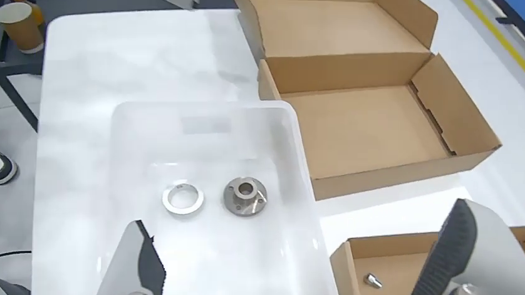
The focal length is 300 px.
Q: If the robot picked up the paper cup, would it need to carry it left or right to reach the hub?
A: right
Q: width of the hub more than 1.1 in? (yes/no)
A: yes
Q: On screen, must the hub move down or up to reach the paper cup?
A: up
Q: Judging by depth from the camera, is the hub closer or farther than the paper cup?
A: closer
